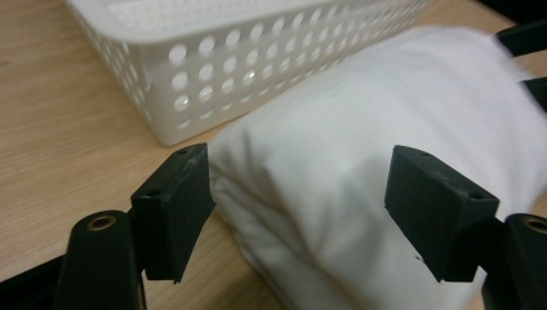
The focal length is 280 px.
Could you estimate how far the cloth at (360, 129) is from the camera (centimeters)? 10.8 centimeters.
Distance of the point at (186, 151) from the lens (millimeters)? 92 millimeters.
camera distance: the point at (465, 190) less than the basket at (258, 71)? Yes.
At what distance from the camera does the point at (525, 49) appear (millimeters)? 227 millimeters.
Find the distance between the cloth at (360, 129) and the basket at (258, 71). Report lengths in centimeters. 8.9 centimeters.
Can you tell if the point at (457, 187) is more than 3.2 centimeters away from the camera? Yes.
